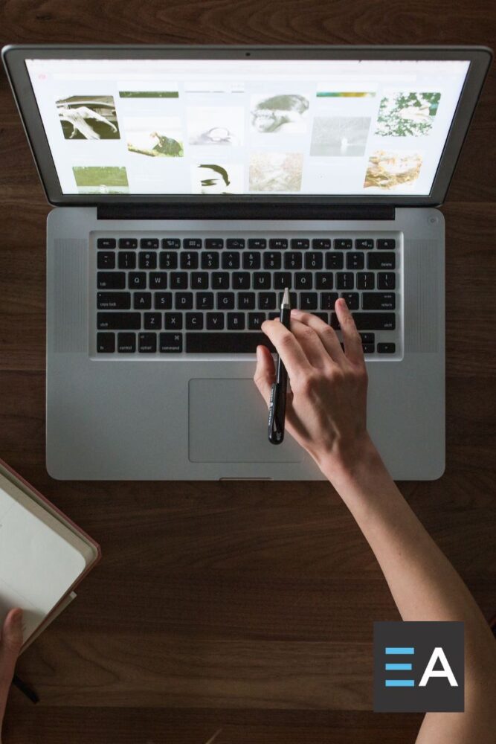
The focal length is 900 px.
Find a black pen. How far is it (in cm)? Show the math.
Location: (279, 385)
Opposite edges: (274, 443), (286, 287)
Apparent size = √((286 − 274)² + (443 − 287)²) = 156 px
Actual size ≈ 13.4 cm
Depth = focal length × actual size / apparent size = 900 × 13.4 / 156 = 77.3 cm
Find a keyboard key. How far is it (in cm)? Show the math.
Location: (226, 343)
Opposite edges: (186, 343), (270, 342)
Apparent size = √((270 − 186)² + (343 − 342)²) = 84 px
Actual size ≈ 7.7 cm
Depth = focal length × actual size / apparent size = 900 × 7.7 / 84 = 82.5 cm
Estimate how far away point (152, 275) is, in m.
0.82
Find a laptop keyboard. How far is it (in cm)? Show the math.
Location: (240, 290)
Opposite edges: (97, 297), (398, 283)
Apparent size = √((398 − 97)² + (297 − 283)²) = 301 px
Actual size ≈ 27.6 cm
Depth = focal length × actual size / apparent size = 900 × 27.6 / 301 = 82.5 cm
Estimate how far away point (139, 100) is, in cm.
71.7
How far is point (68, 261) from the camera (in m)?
0.82
